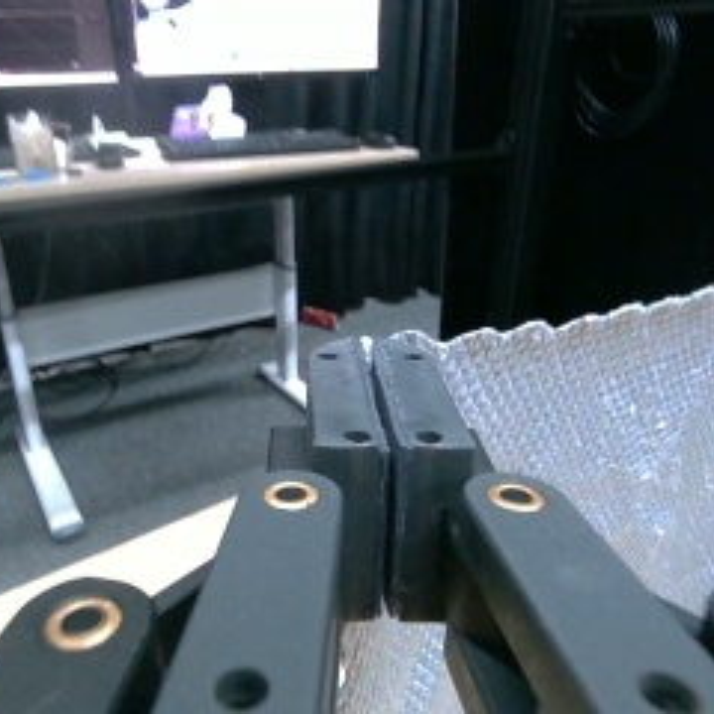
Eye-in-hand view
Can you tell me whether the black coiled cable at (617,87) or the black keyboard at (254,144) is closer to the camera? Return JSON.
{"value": "black coiled cable"}
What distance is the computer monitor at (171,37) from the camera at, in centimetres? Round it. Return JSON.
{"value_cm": 138}
